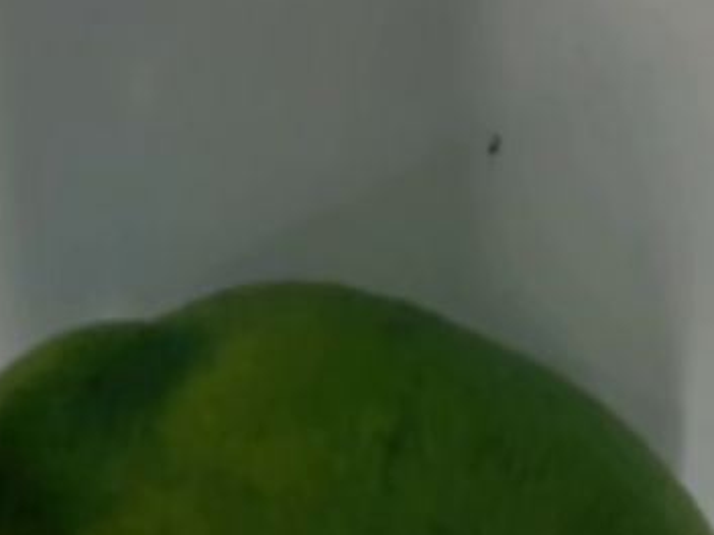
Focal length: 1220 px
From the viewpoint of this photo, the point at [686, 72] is 11.4 centimetres away.
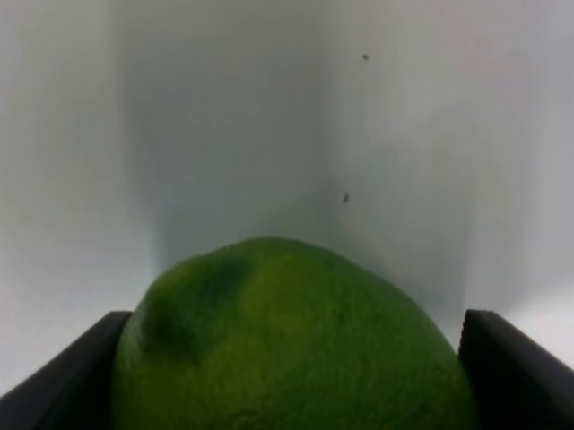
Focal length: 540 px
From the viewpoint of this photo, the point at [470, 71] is 11.3 centimetres away.
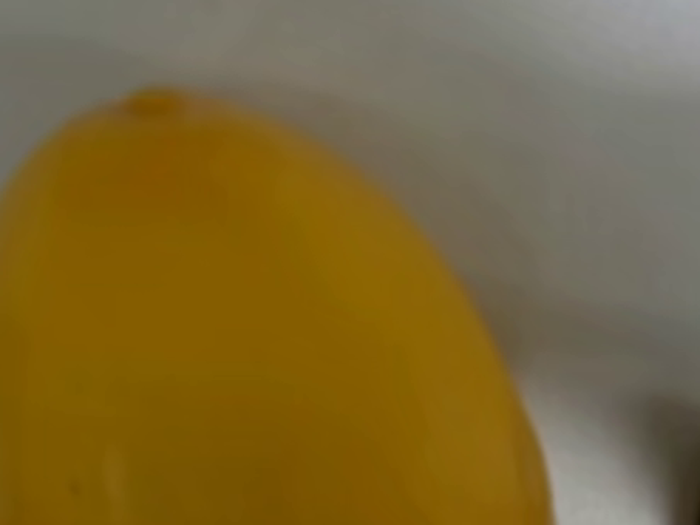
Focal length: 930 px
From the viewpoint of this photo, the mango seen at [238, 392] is 8.1 centimetres away.
